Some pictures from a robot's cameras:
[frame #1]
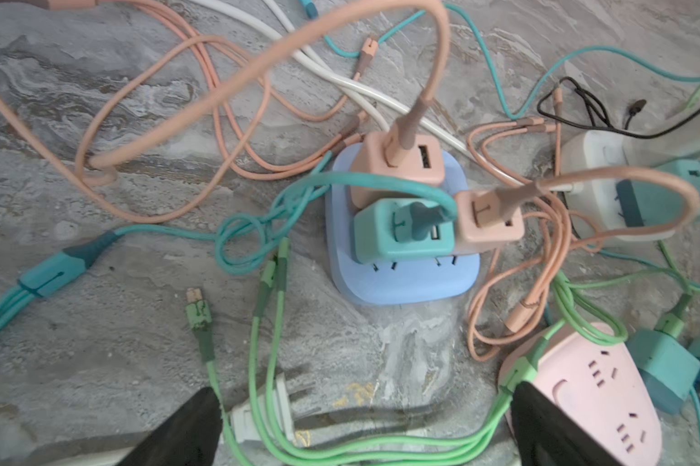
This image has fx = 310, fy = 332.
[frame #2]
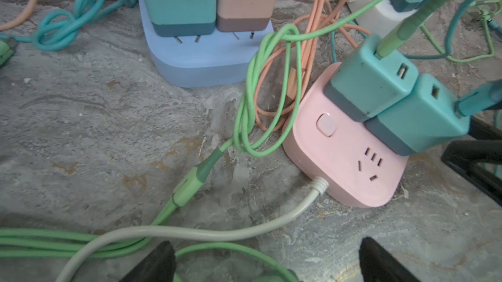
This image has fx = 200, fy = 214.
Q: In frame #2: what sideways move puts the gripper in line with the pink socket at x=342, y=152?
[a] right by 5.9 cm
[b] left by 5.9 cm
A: a
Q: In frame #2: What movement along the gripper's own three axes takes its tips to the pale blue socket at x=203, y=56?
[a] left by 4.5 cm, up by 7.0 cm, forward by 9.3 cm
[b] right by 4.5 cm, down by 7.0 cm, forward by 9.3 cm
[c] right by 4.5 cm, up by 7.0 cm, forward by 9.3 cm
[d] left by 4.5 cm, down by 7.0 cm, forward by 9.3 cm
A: a
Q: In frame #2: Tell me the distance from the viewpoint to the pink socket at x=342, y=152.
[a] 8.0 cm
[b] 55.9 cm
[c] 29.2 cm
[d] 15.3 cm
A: d
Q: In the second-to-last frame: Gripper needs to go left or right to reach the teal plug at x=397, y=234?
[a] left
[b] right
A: b
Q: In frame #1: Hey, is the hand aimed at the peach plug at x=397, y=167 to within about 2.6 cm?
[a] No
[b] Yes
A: a
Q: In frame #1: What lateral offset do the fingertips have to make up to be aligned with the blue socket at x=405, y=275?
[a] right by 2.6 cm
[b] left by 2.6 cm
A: a
